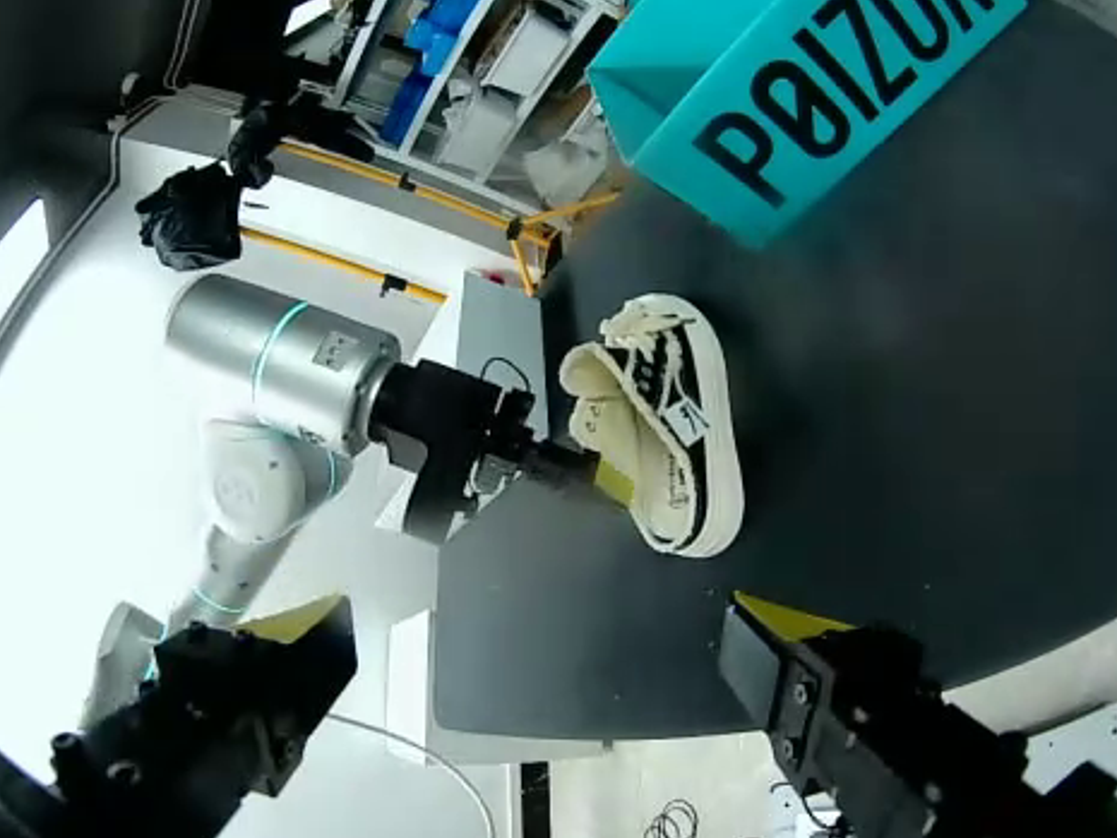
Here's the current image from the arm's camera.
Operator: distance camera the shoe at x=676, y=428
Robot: 37.2 cm
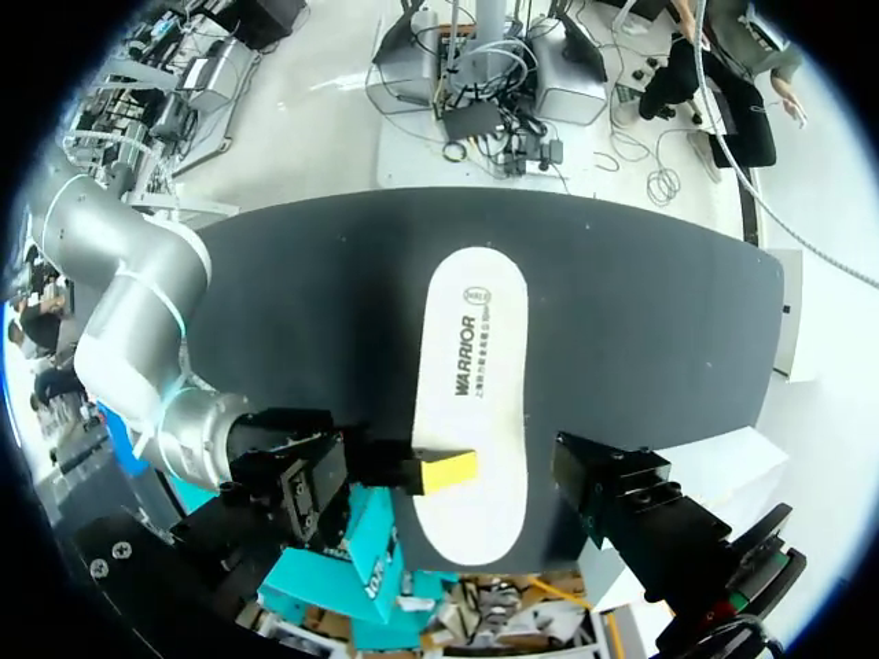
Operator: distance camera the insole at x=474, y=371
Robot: 18.4 cm
